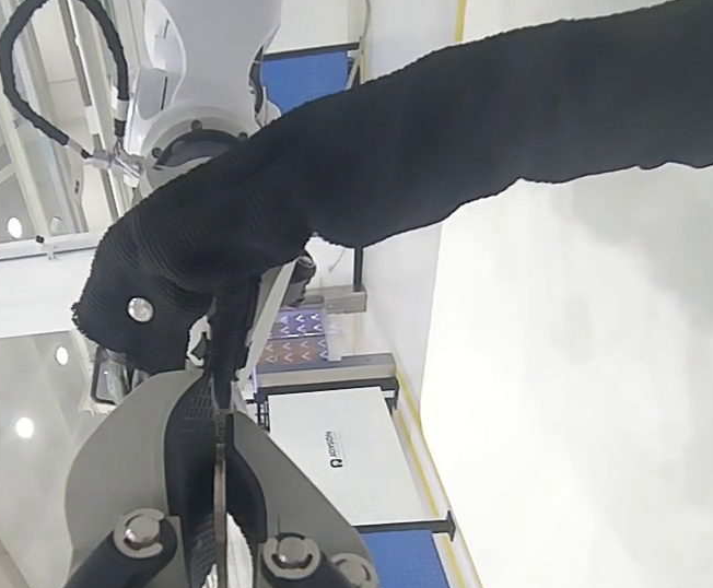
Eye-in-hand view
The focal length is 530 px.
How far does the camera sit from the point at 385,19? 12.7 ft.
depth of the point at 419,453 11.5 ft.
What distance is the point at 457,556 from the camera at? 9.6 ft.
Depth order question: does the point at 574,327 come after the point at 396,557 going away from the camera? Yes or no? No.
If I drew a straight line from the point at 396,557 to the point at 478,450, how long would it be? 8.6 ft.
